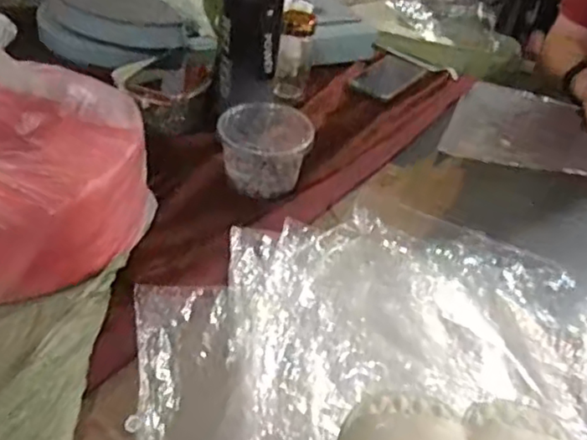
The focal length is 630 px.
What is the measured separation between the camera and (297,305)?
601 mm

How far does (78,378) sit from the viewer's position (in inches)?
19.78

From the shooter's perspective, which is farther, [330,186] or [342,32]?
[342,32]

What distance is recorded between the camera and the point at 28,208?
0.524 metres

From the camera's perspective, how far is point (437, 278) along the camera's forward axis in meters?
0.651

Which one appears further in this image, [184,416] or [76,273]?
[76,273]

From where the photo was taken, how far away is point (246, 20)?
0.761 metres

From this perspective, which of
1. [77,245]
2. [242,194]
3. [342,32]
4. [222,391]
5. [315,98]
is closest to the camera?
[222,391]

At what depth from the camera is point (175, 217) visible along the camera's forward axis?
70.1 cm

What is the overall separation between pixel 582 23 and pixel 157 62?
75.8cm

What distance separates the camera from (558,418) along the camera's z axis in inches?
21.39

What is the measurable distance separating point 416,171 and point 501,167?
120 mm

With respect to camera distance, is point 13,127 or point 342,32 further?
point 342,32

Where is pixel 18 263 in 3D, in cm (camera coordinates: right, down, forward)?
(-24.2, 3.8, 55.0)

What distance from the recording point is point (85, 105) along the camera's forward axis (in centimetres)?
57.5

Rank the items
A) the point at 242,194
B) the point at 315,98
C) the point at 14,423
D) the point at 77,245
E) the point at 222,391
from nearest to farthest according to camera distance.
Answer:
the point at 14,423, the point at 222,391, the point at 77,245, the point at 242,194, the point at 315,98

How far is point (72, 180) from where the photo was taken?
1.801ft

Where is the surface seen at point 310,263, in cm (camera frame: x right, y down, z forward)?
(1.7, 4.4, 64.7)

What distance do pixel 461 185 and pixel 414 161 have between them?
6.9cm

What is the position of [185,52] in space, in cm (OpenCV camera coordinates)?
(-15.0, -23.3, 87.4)

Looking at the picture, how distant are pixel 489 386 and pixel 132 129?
1.344 ft

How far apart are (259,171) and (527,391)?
372mm

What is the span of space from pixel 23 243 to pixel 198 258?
18.6 cm
